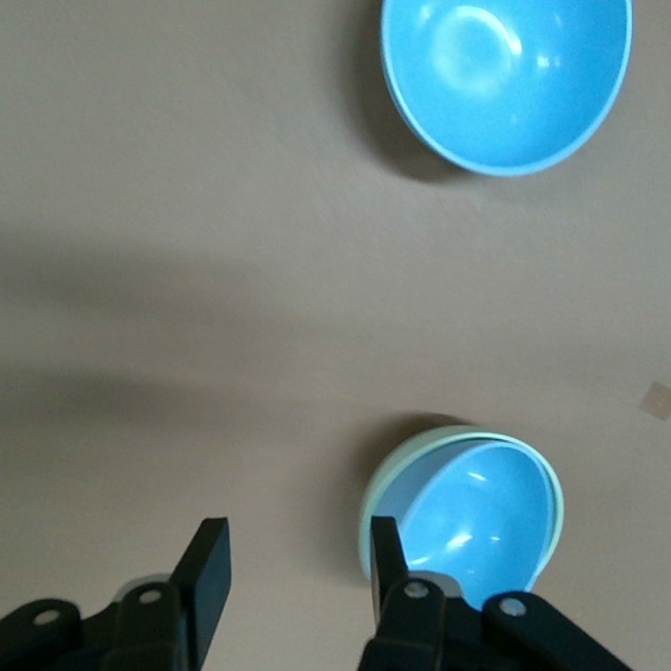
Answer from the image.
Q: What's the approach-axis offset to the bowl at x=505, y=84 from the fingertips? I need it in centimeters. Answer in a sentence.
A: The axial distance from the jaws to the bowl at x=505, y=84 is 17.2cm.
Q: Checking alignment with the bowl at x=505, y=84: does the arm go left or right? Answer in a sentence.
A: With respect to the fingers, the bowl at x=505, y=84 is located on the right.
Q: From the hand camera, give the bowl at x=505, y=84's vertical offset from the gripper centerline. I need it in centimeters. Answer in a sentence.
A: In the gripper frame, the vertical correction needed to align with the bowl at x=505, y=84 is 20.0cm up.
